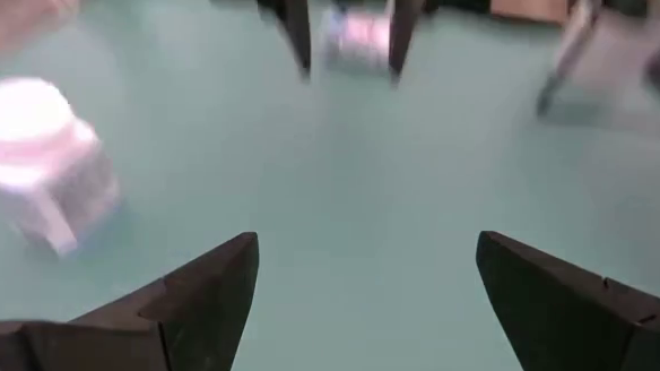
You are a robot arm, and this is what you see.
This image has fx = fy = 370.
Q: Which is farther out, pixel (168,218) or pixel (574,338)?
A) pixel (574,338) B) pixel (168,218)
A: B
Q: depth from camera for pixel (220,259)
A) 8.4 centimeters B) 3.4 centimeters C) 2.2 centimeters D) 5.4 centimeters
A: A
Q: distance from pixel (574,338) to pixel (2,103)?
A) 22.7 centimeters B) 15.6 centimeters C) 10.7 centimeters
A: A
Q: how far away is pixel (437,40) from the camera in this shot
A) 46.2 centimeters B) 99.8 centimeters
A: A
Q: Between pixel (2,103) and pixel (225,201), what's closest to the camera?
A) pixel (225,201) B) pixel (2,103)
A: B
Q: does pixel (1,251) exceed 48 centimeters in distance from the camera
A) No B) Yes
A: A
